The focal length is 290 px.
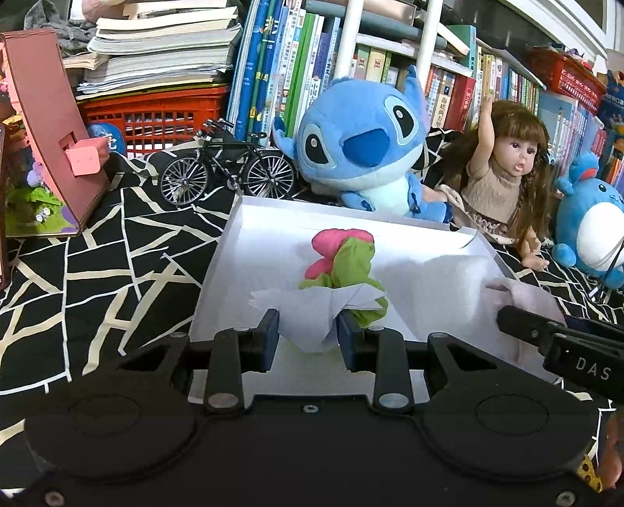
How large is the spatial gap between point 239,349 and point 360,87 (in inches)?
10.95

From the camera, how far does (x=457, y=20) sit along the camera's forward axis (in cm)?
34.4

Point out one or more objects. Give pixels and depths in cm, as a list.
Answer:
- pink scrunchie [332, 241]: 21.3 cm
- black patterned cloth [98, 253]: 23.6 cm
- blue plush [363, 148]: 27.0 cm
- green scrunchie [353, 265]: 19.3 cm
- white box [250, 249]: 28.0 cm
- doll [503, 171]: 34.4 cm

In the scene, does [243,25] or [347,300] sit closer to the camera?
[347,300]

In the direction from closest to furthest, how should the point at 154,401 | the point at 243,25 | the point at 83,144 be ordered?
the point at 154,401
the point at 83,144
the point at 243,25

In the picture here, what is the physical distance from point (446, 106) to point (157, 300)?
0.482 meters

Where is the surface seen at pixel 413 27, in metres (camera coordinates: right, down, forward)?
(0.151, -0.319, 0.317)

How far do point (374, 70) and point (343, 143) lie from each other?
193mm

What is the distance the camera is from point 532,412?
4.3 cm

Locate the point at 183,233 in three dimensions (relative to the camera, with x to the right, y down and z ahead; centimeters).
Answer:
(-13.4, -1.4, 28.9)

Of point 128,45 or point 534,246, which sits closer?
point 128,45

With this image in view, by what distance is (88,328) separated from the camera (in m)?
0.167

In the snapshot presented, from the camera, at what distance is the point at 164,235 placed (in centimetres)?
27.9

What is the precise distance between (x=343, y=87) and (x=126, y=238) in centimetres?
27.9

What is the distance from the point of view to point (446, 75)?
14.58 inches

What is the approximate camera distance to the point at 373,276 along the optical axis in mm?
276

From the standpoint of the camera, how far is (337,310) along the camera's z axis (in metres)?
0.139

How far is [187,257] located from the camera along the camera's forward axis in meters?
0.258
